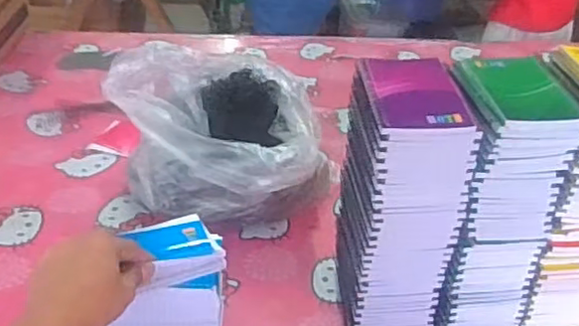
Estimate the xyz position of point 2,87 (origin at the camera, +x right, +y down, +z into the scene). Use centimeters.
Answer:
(-49.3, -12.7, 114.4)

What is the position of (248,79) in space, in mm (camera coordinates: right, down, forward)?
(-53, -110, 861)

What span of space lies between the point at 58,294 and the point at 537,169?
434mm

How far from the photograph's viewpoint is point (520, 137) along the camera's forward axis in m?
0.56

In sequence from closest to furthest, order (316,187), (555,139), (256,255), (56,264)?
(56,264) → (555,139) → (256,255) → (316,187)

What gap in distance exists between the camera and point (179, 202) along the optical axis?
0.80 m

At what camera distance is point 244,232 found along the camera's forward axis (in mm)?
844

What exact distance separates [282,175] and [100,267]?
27.1 centimetres

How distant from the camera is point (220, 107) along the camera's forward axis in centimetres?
84.6

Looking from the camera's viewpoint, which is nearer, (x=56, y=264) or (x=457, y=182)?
(x=56, y=264)

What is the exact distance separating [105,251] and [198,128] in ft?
1.06

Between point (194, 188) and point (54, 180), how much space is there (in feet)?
0.86

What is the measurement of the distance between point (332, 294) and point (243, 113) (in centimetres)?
26.3

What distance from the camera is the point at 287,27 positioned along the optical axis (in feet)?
7.01

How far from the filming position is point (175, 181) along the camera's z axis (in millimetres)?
790

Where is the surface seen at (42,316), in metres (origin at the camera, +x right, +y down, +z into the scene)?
(-0.181, 0.113, 0.475)

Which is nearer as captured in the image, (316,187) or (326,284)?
(326,284)

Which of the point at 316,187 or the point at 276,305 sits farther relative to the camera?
the point at 316,187

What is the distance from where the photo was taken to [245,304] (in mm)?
743

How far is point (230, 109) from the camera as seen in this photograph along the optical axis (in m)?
0.85

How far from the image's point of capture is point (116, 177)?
0.94 meters

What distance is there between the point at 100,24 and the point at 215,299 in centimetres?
224.1

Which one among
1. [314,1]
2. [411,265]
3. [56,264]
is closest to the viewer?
[56,264]
